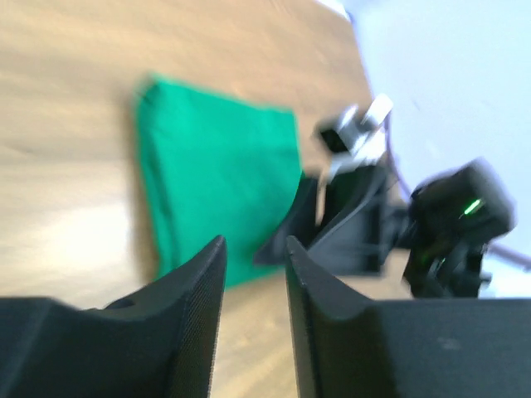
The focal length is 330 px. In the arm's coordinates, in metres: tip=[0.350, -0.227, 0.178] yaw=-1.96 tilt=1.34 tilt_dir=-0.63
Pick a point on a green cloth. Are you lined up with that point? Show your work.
Green cloth: at (220, 165)
Spot straight below the gripper: (115, 278)
Error right in the picture ~ 0.086 m
Error up in the picture ~ 0.127 m
Picture right, in the arm's axes = (cos(yaw), sin(yaw)) = (cos(-1.96), sin(-1.96)) = (-0.379, -0.925)
Picture up, in the arm's axes = (-sin(yaw), cos(yaw)) = (0.925, -0.379)
Move = error right * picture right + error up * picture up = 0.086 * (-0.379, -0.925) + 0.127 * (0.925, -0.379) = (0.085, -0.128) m
New position = tip + move = (0.350, -0.227) + (0.085, -0.128) = (0.435, -0.355) m
Length of the move = sqrt(0.085**2 + (-0.128)**2) = 0.154 m
Lined up (within 0.02 m)? 0.154 >= 0.02, so no
